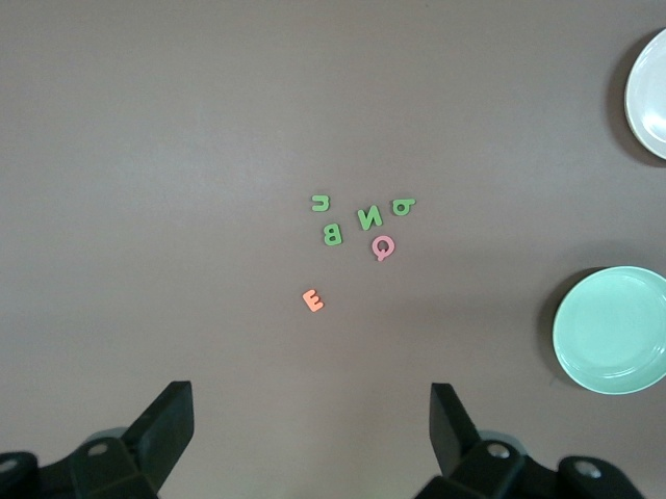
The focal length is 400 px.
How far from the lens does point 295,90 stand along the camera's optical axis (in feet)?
1.955

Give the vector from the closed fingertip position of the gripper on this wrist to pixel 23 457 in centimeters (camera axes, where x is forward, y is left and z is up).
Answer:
(-6.4, 6.8, 1.1)

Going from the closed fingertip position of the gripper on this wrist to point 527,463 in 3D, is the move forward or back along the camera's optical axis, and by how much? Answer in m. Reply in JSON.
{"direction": "back", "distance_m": 0.060}

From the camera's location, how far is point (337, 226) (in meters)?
0.618

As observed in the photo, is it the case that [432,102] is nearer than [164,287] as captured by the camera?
Yes

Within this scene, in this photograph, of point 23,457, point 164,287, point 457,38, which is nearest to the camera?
point 23,457

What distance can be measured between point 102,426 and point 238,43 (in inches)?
25.80

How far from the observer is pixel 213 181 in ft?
2.017

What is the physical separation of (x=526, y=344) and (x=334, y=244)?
0.340 m

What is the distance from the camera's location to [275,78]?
595 millimetres

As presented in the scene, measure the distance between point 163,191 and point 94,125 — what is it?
0.475ft

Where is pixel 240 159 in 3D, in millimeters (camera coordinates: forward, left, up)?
(610, 144, 143)

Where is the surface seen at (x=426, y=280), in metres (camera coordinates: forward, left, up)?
(0.624, -0.139, -0.041)

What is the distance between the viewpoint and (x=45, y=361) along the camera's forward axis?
65.8 cm

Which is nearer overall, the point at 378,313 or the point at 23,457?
the point at 23,457

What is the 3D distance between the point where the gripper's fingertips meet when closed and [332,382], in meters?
0.506

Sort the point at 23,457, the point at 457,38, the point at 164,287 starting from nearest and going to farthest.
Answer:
the point at 23,457
the point at 457,38
the point at 164,287

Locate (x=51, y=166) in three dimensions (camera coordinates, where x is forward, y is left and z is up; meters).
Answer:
(0.619, 0.441, 0.135)

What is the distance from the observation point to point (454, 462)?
0.119 meters

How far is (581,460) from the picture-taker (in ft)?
0.328

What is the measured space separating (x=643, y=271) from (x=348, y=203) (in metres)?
0.446

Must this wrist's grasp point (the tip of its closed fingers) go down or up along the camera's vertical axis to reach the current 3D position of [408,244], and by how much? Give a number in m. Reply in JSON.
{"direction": "up", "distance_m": 0.076}

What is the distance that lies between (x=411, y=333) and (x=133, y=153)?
0.512m

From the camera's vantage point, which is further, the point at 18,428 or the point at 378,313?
the point at 18,428

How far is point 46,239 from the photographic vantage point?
2.078ft

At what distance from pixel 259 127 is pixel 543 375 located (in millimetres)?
589

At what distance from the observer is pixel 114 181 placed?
619 mm
